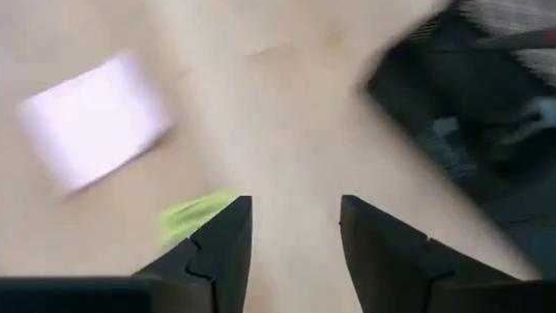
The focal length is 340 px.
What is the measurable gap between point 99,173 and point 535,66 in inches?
10.45

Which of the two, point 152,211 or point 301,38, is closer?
point 152,211

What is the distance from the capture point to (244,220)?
0.280 feet

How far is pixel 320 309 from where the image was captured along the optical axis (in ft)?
0.626

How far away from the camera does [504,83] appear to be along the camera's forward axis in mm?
205

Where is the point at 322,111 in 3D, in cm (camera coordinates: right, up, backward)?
(3.0, 3.1, -22.8)

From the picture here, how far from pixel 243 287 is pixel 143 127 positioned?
15.9 centimetres

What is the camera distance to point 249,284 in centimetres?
19.3

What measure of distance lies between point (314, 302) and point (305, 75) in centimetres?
14.7

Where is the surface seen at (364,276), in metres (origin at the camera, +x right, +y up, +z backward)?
(0.022, -0.031, -0.087)

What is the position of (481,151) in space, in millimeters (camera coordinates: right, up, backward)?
(116, 3, -196)

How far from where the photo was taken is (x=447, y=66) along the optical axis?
219mm

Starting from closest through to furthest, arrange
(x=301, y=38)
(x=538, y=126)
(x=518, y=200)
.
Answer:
1. (x=518, y=200)
2. (x=538, y=126)
3. (x=301, y=38)

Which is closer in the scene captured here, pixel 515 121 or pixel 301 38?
pixel 515 121

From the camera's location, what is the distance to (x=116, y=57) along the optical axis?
0.763 feet

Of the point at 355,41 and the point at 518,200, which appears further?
the point at 355,41

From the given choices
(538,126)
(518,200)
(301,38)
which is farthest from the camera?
(301,38)

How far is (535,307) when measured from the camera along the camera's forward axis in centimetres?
4.0

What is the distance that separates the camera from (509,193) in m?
0.178

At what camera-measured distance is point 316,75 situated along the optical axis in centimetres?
23.6

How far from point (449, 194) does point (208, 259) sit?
0.192 meters

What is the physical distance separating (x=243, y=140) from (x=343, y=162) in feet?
0.216

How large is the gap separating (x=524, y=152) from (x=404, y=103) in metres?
0.069
